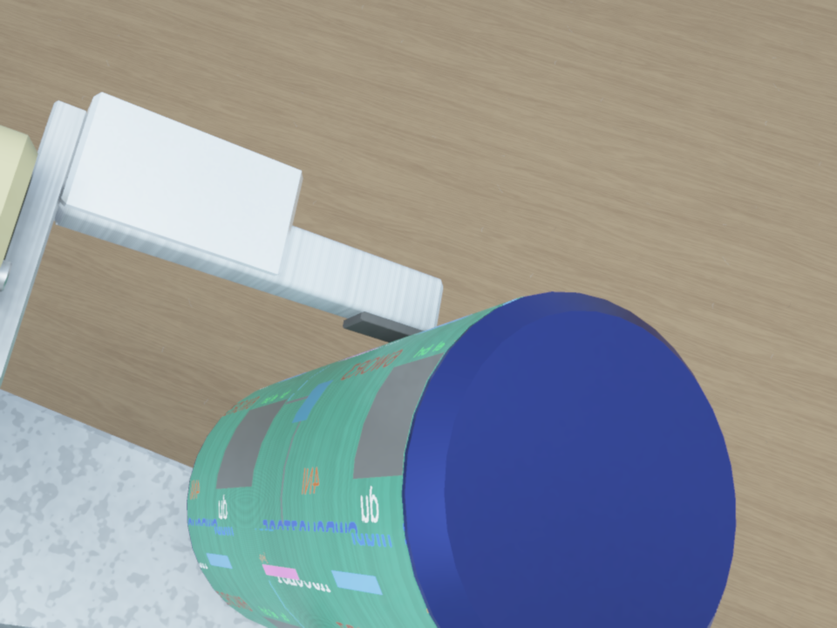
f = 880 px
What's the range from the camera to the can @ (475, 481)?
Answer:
125 millimeters.
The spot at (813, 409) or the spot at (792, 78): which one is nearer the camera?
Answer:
The spot at (813, 409).
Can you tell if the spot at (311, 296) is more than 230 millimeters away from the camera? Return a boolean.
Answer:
False
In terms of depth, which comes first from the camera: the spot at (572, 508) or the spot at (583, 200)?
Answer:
The spot at (572, 508).
